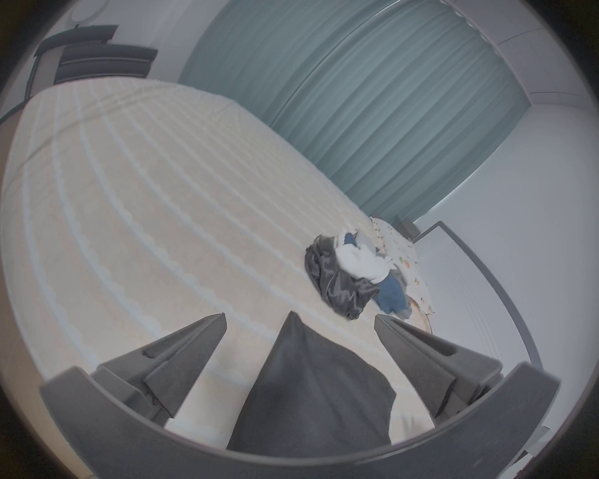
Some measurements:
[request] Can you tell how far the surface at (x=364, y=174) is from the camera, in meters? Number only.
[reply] 1.381
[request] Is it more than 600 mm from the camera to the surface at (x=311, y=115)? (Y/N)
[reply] Y
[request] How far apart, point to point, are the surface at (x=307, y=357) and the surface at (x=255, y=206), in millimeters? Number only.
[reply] 333
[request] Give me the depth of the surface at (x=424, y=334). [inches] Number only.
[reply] 2.1
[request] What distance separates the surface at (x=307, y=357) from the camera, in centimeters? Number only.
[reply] 21.3
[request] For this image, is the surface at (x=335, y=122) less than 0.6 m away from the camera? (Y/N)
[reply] N
